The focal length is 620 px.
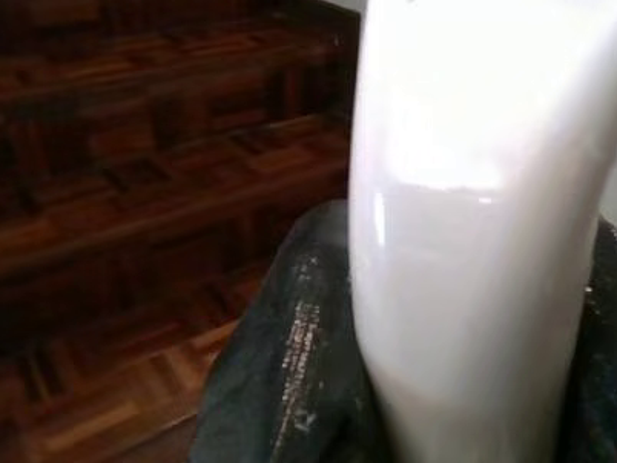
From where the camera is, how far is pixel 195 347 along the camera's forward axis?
97.3 centimetres

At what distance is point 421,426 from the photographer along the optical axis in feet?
0.190

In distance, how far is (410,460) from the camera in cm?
6.1

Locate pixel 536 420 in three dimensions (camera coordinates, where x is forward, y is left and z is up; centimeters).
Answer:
(5.8, -2.2, -1.8)

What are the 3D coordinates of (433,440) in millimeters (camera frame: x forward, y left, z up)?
(58, -12, -20)

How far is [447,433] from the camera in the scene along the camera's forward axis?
0.188 ft

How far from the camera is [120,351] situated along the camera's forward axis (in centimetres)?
96.9

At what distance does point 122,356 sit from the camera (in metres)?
0.960

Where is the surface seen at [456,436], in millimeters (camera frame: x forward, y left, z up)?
(57, -14, -19)

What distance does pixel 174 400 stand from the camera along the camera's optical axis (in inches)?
35.14

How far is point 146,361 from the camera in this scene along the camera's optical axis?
3.126 ft

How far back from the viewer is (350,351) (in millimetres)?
59
